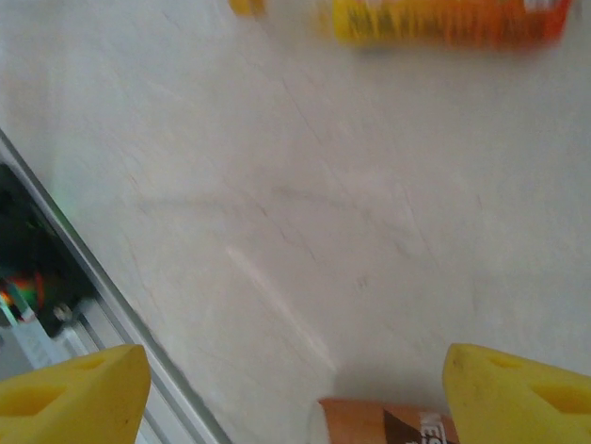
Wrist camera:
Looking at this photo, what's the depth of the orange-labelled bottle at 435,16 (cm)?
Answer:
19.9 cm from the camera.
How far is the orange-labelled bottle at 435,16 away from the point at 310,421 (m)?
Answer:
Somewhere around 0.270 m.
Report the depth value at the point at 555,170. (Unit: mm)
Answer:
The camera is 217 mm from the point at 555,170.
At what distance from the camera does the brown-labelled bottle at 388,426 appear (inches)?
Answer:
The depth is 8.6 in.
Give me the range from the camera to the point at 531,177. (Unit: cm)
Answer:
I'd estimate 22.1 cm.
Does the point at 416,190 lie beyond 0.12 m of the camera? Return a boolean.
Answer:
True
